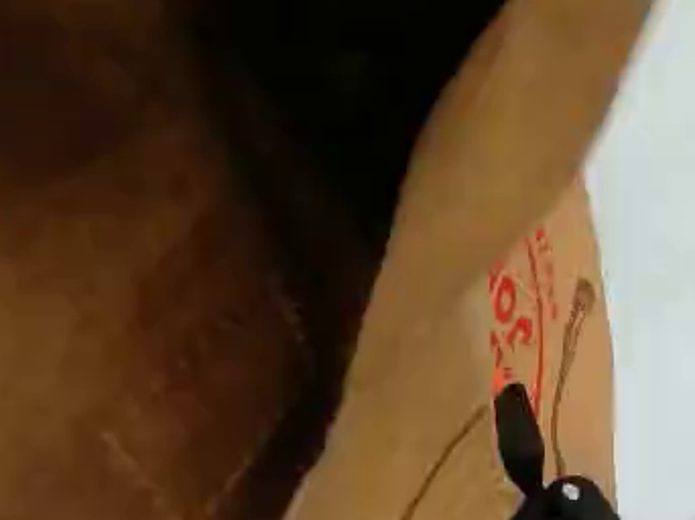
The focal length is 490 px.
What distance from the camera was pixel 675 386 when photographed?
427 millimetres

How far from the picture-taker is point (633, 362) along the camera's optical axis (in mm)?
428

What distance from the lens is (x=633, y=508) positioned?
483mm

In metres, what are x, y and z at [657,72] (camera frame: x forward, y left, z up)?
(0.352, -0.244, 0.151)

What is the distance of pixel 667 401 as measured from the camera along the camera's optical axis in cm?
43.3

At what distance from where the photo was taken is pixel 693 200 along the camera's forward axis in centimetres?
37.4

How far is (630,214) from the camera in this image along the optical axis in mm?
390

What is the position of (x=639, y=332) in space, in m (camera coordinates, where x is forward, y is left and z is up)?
(0.420, -0.280, -0.069)

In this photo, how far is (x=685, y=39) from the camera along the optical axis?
34.0 centimetres

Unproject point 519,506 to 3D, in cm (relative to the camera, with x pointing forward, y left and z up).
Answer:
(11.2, -4.2, -6.2)

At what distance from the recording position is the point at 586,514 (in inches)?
4.09

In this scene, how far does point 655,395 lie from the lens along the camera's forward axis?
433 mm
